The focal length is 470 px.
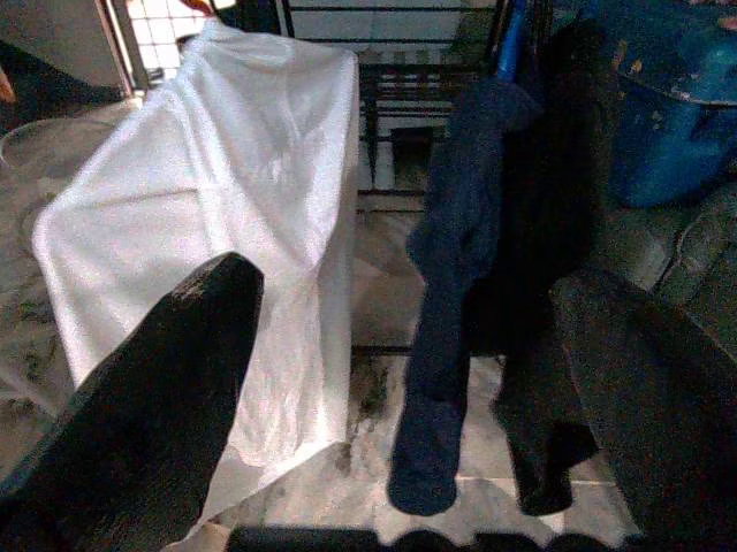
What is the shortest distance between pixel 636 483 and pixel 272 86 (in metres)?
0.383

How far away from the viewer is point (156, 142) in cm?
32.1

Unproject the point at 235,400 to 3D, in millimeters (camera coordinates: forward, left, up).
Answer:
(86, 24, -24)

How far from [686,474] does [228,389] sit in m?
0.072

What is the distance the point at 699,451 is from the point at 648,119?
2.631ft

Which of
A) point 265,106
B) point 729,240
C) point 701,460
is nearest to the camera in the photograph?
point 701,460

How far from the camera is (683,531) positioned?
63 mm

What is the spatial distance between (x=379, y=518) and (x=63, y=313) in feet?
1.956

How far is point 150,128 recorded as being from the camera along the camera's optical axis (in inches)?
12.51

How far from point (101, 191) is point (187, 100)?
87 mm

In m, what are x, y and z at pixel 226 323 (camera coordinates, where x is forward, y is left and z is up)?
(0.079, 0.024, -0.009)

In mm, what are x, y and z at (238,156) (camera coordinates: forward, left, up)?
(359, 99, 88)

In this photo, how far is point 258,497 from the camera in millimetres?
745

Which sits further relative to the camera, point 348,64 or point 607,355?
point 348,64

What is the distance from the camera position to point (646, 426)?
72 mm

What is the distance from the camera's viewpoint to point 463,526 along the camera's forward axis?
72.2cm

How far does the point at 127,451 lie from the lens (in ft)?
0.198

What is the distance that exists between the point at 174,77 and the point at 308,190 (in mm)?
144

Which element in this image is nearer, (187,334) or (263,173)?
(187,334)

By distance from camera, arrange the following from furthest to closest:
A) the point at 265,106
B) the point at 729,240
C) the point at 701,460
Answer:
1. the point at 729,240
2. the point at 265,106
3. the point at 701,460

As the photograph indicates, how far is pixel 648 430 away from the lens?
0.236 feet

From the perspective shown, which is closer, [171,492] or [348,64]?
[171,492]

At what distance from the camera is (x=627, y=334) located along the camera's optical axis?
0.076 meters
